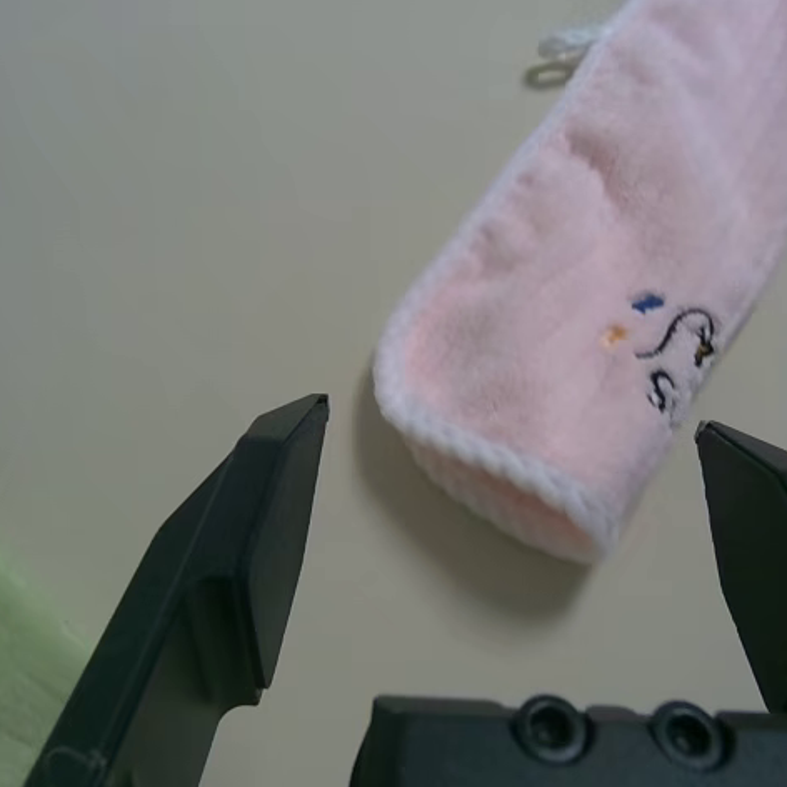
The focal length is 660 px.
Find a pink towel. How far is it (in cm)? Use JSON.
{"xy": [546, 359], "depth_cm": 21.2}
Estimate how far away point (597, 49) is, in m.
0.281
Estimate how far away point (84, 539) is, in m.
0.208
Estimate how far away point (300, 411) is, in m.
0.116
